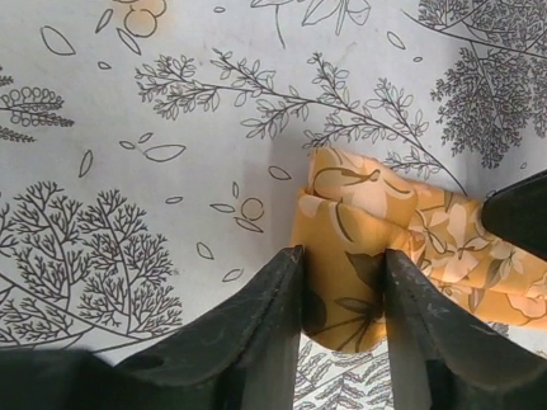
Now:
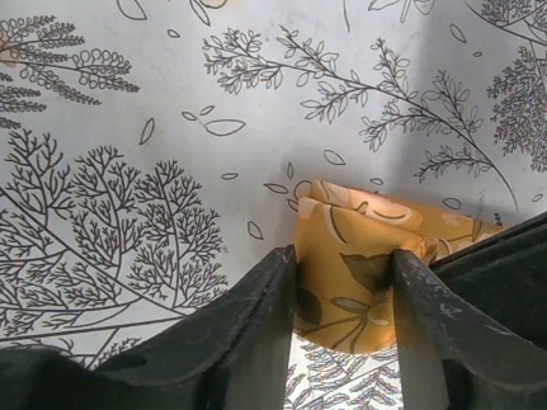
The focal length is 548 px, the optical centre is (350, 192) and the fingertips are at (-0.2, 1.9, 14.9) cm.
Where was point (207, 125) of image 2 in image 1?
[147, 152]
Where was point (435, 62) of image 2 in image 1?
[375, 71]
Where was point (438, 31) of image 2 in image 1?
[375, 39]
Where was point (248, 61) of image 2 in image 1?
[183, 86]
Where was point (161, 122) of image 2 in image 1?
[99, 153]
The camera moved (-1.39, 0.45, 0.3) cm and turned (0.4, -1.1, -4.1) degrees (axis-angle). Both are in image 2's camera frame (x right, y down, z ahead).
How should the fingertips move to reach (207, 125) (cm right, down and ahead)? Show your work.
In image 1: (147, 152)
Lens distortion: small
Corrected for the turn = (147, 152) rotated by (-0.4, 1.1, 4.1) degrees = (162, 142)
Parallax in x = 162 - 207 = -45 px
Pixels from centre = 162 - 350 = -188 px
Depth = (focal length × move right - pixels from centre × move ahead) / parallax = (548 × (-1.39) - (-188) × 0.3) / (-45) = (-761.72 - (-56.4)) / (-45) = -705.32 / (-45) = 15.7 cm
Right of the camera = (x - centre x) × depth / focal length = (207 - 350) × 15.7 / 548 = -4.1 cm
Down from the camera = (y - centre y) × depth / focal length = (125 - 192) × 15.7 / 548 = -1.9 cm
Offset = (right, down, depth) - fingertips = (-4.1, -1.9, 15.7) - (-0.2, 1.9, 14.9) = (-3.9, -3.8, 0.8) cm
Would closing now pinch that exact spot? no
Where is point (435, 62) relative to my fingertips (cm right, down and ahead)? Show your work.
In image 1: (375, 71)
Lens distortion: small
Corrected for the turn = (375, 71) rotated by (-0.4, 1.1, 4.1) degrees = (394, 77)
Parallax in x = 394 - 435 = -41 px
Pixels from centre = 394 - 350 = 44 px
Depth = (focal length × move right - pixels from centre × move ahead) / parallax = (548 × (-1.39) - 44 × 0.3) / (-41) = (-761.72 - 13.2) / (-41) = -774.92 / (-41) = 18.9 cm
Right of the camera = (x - centre x) × depth / focal length = (435 - 350) × 18.9 / 548 = 2.9 cm
Down from the camera = (y - centre y) × depth / focal length = (62 - 192) × 18.9 / 548 = -4.5 cm
Offset = (right, down, depth) - fingertips = (2.9, -4.5, 18.9) - (-0.2, 1.9, 14.9) = (3.1, -6.4, 4.0) cm
Would closing now pinch that exact spot? no
